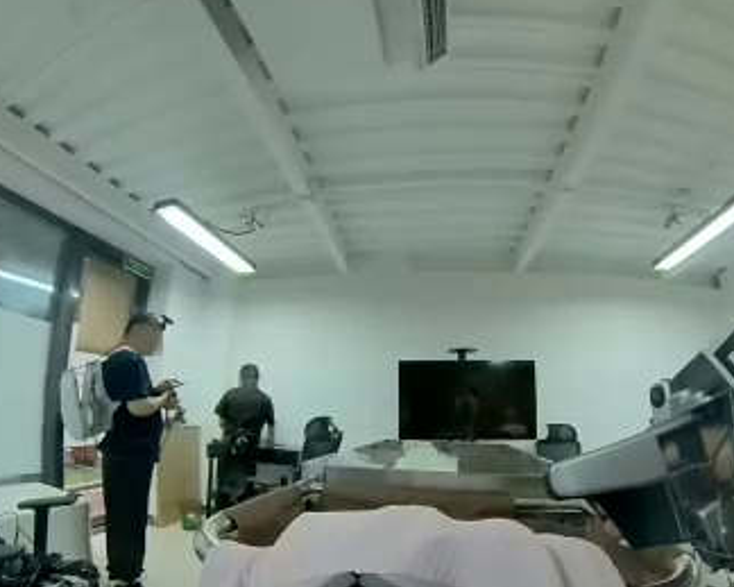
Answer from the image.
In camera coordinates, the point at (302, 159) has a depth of 96.8 inches.
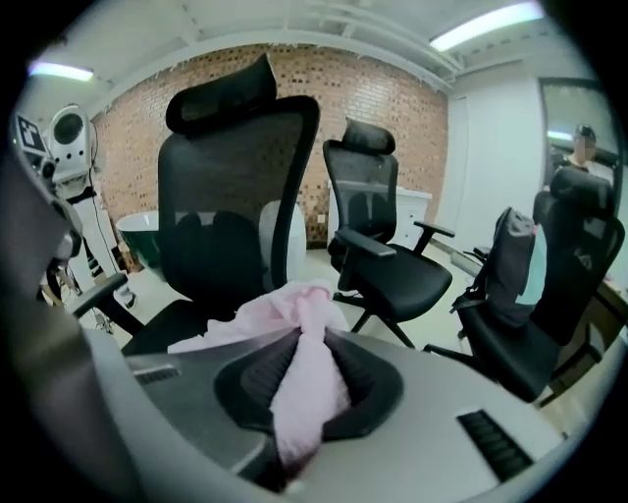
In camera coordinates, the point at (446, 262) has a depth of 61.3 inches.
